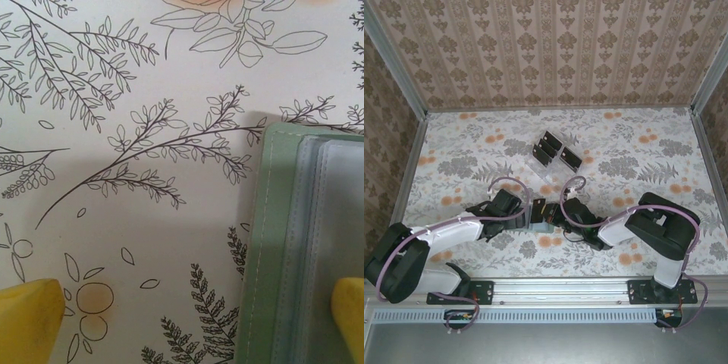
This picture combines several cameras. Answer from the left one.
> I'd like the distance from the camera to the spot at (237, 97).
10.5 cm
> Estimate the camera's range to the flat grey-green soft wallet at (261, 249).
9.6 cm
> So how far away from us is the spot at (239, 138) in this picture?
10.4 cm
> Next, the distance between the spot at (323, 341) and the flat grey-green soft wallet at (261, 249).
3.7 cm
